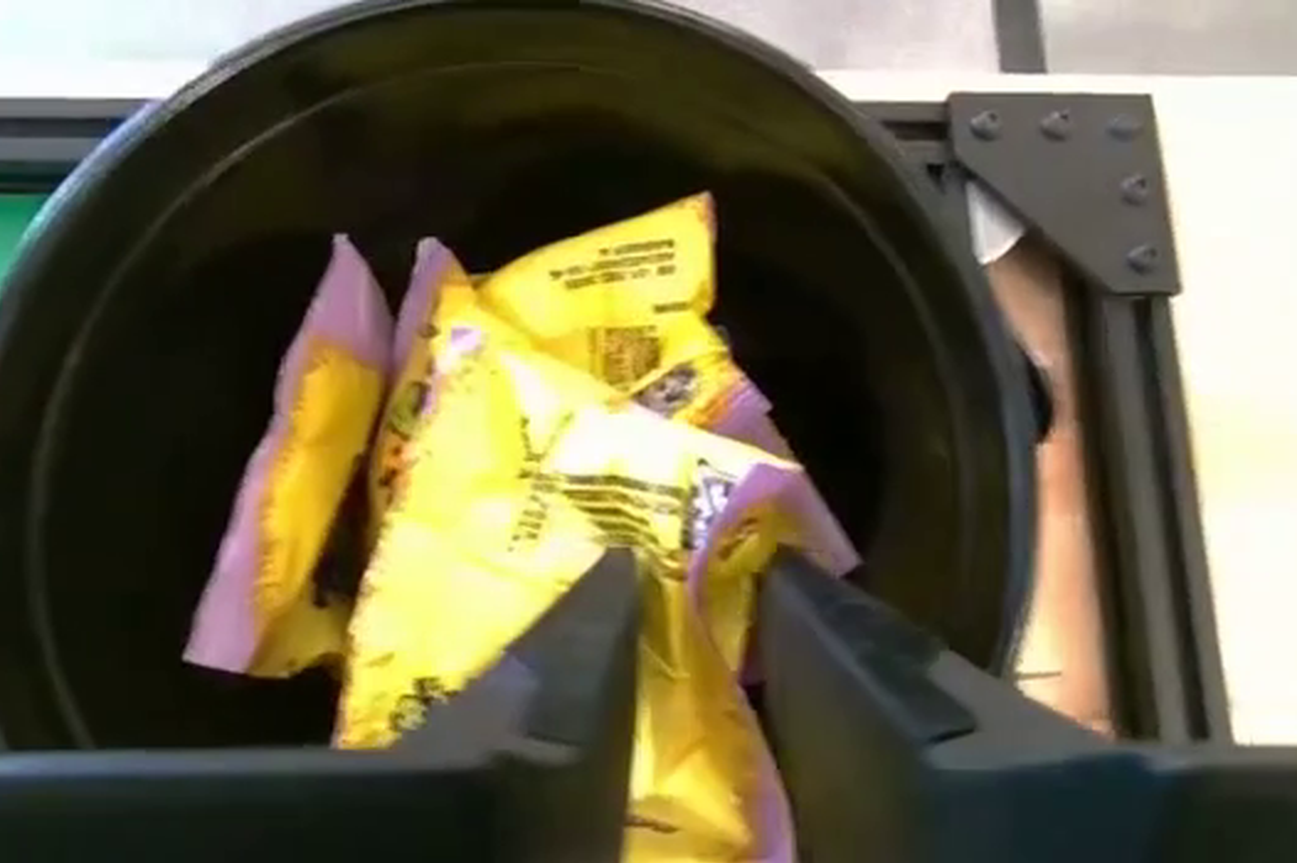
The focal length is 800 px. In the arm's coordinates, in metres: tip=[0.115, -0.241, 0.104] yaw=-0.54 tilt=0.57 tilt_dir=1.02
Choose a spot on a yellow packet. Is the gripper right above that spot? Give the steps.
Yellow packet: pixel (546, 469)
Spot straight below the gripper: (711, 580)
Offset right in the image: about -0.024 m
Offset up in the image: about 0.017 m
Image right, in the arm's axes = (cos(yaw), sin(yaw)) = (cos(-0.54), sin(-0.54)) = (0.858, -0.514)
Image up, in the arm's axes = (-sin(yaw), cos(yaw)) = (0.514, 0.858)
Move = offset right * image right + offset up * image up = -0.024 * (0.858, -0.514) + 0.017 * (0.514, 0.858) = (-0.012, 0.027) m
New position = tip + move = (0.115, -0.241) + (-0.012, 0.027) = (0.103, -0.214) m
Distance to move = sqrt((-0.012)^2 + 0.027^2) = 0.030 m
Lined up (within 0.02 m)? 0.030 >= 0.02, so no
